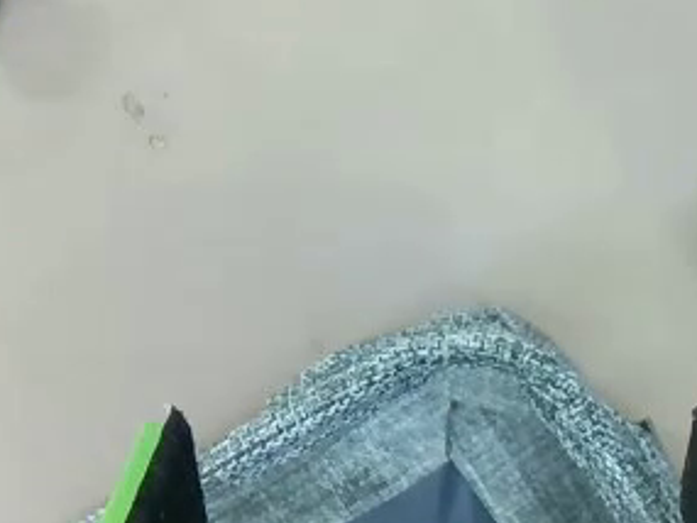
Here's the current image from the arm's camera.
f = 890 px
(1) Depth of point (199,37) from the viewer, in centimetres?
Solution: Maybe 25.9 centimetres.
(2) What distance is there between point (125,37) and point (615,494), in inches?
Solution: 7.7 inches
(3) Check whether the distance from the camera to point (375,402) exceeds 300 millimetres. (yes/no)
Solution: no
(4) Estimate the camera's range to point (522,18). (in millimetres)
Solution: Estimated at 240 millimetres.
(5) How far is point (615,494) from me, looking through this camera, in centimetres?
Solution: The depth is 15.9 centimetres.
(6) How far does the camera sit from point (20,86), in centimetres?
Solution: The depth is 27.2 centimetres.
